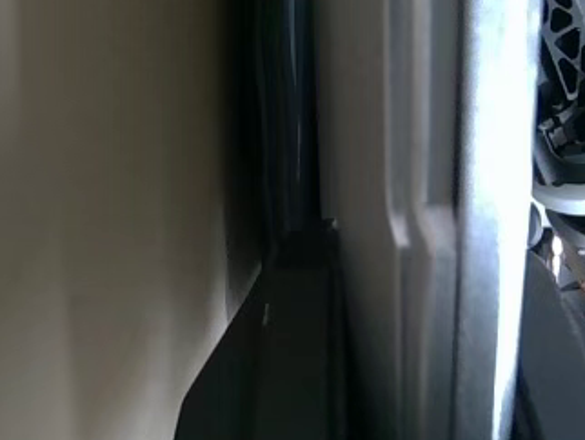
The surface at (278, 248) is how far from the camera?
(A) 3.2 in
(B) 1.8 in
A
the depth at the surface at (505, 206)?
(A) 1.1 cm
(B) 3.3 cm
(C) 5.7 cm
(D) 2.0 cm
C
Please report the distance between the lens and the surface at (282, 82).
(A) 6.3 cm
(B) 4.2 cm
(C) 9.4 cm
C
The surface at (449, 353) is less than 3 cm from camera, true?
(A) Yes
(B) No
B
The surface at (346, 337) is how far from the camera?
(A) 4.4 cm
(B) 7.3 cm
B
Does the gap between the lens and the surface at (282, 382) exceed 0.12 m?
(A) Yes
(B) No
B
